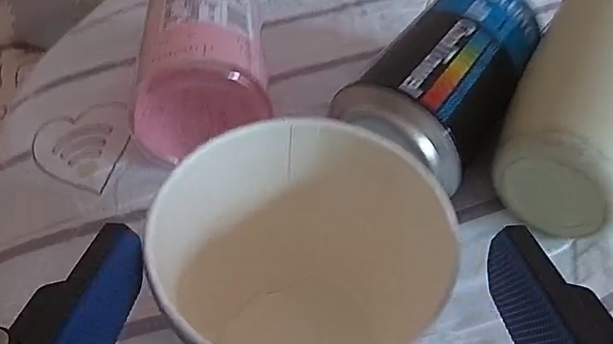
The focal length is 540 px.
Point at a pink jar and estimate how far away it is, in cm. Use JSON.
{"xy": [199, 84], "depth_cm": 22.8}
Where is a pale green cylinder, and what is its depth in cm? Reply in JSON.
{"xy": [591, 111], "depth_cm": 18.4}
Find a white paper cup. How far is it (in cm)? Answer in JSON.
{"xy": [301, 249], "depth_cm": 16.2}
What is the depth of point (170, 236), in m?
0.132
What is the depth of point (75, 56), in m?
0.345
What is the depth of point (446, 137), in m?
0.198
